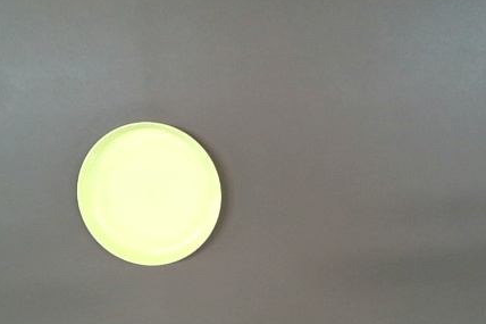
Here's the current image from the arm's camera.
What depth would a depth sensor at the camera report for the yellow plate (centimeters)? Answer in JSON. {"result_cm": 56.5}
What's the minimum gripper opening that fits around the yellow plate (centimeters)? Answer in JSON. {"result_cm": 18.5}
